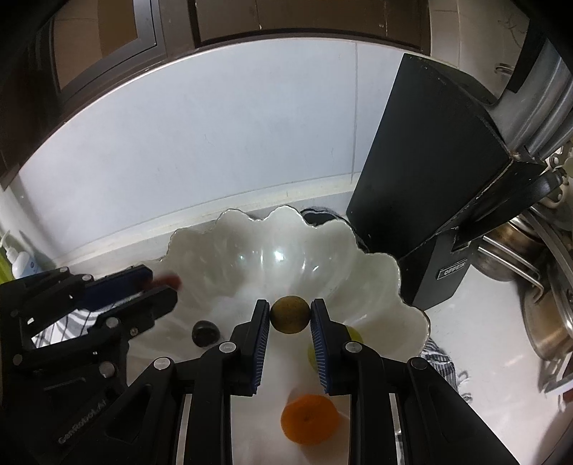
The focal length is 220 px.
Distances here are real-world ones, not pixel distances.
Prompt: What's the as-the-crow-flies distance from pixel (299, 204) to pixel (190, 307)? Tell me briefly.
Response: Best guess: 18.7 cm.

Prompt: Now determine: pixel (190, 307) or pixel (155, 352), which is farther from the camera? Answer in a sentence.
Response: I'd go with pixel (190, 307).

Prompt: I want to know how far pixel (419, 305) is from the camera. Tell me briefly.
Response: Maybe 19.6 cm.

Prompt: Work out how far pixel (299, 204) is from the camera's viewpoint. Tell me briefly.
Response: Looks like 29.1 cm.

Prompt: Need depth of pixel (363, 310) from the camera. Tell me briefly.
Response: Estimated at 19.1 cm.

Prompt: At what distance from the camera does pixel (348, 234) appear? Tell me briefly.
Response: Depth: 20.8 cm.

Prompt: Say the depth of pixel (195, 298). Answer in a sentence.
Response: Pixel (195, 298) sits about 22.7 cm away.

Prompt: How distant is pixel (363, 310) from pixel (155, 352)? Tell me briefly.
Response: Roughly 21.2 cm in a straight line.

